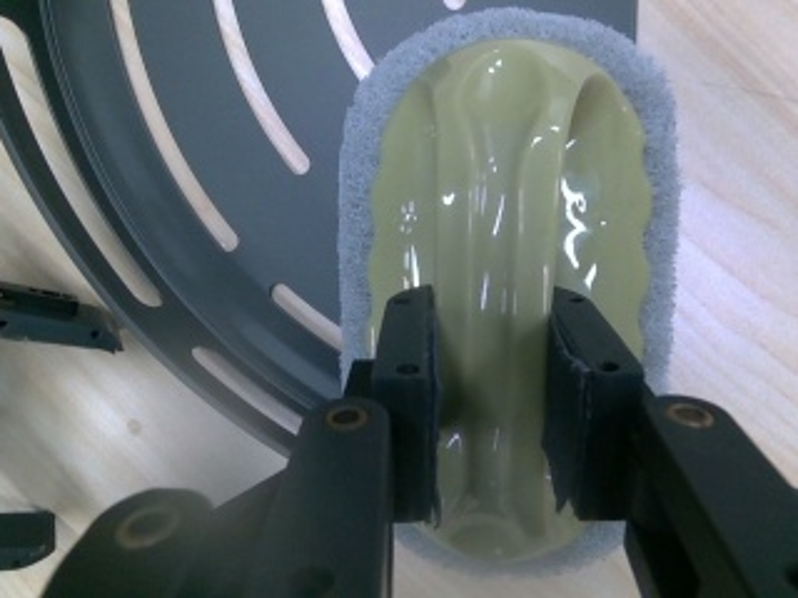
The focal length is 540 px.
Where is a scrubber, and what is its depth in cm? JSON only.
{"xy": [512, 180], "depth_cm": 9.5}
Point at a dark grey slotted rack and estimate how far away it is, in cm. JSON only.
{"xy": [218, 315], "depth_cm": 21.1}
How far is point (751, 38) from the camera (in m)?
0.183
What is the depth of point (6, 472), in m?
0.230
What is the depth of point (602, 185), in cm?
12.1
